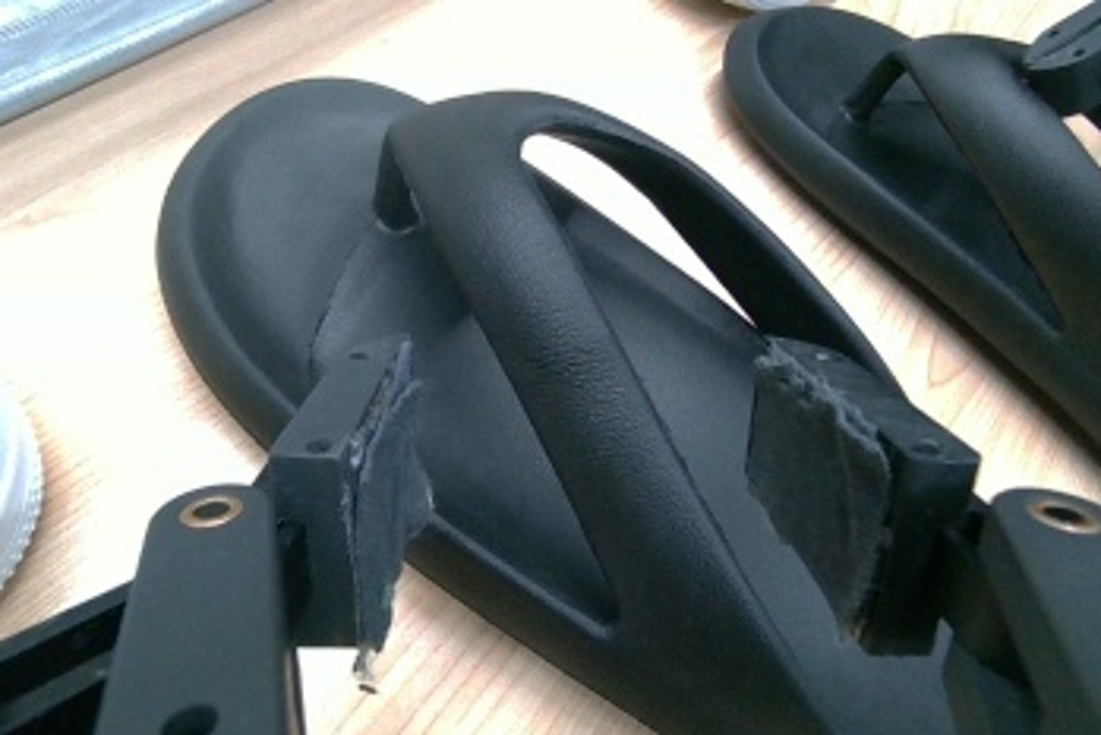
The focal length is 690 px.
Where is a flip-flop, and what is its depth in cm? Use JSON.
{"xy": [367, 228], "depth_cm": 18.9}
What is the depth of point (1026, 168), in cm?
20.8
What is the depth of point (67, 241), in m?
0.184
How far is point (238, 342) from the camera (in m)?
0.161
